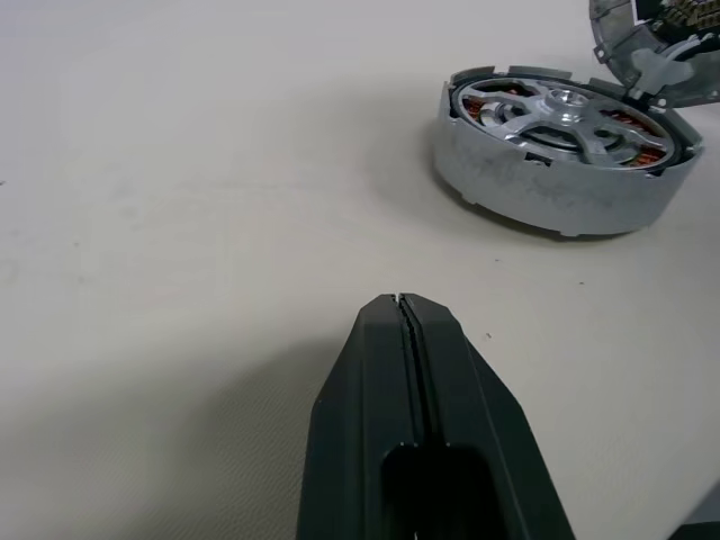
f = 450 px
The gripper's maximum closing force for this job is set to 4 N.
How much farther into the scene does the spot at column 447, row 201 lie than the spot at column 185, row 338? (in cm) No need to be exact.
About 5 cm
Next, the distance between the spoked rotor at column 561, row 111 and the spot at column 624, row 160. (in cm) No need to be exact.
About 3 cm
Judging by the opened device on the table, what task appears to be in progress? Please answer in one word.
Disassembly
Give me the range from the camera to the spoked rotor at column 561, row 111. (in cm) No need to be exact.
About 17 cm
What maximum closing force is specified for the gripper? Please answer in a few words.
4 N
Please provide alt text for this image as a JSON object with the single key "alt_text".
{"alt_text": "A black gripper points across a pale surface towards an opened round metal device with copper windings."}
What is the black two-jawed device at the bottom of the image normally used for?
Grasping and holding objects
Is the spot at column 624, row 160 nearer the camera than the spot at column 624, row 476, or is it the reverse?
The spot at column 624, row 476
